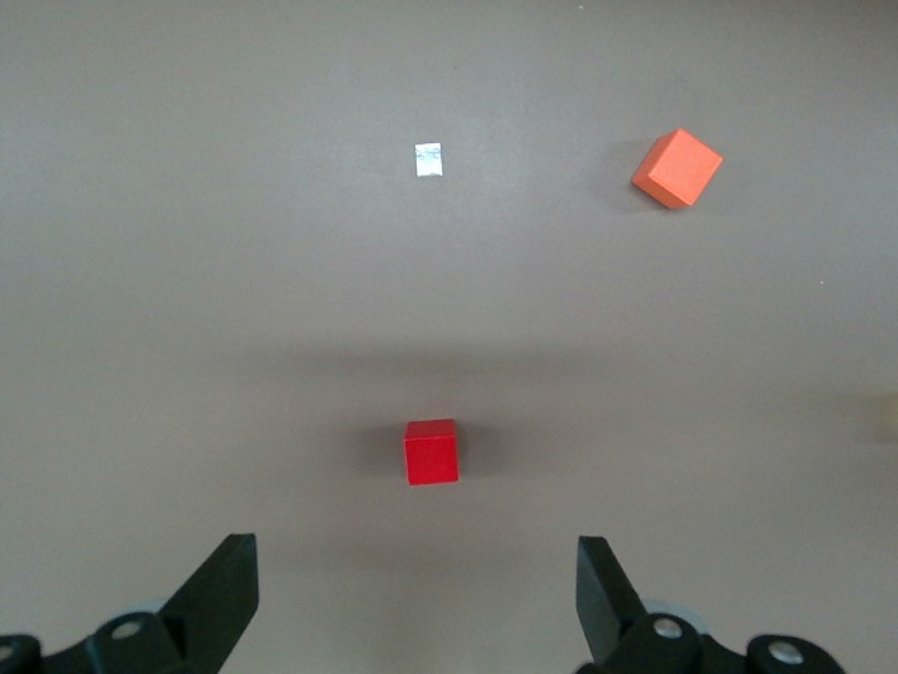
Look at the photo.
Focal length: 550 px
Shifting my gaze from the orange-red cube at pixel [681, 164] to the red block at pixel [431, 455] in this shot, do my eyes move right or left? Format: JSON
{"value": "left"}
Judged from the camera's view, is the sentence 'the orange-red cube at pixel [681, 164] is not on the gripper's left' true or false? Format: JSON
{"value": "true"}
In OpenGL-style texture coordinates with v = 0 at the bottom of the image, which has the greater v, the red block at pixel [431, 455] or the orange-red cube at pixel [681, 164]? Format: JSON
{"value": "the orange-red cube"}
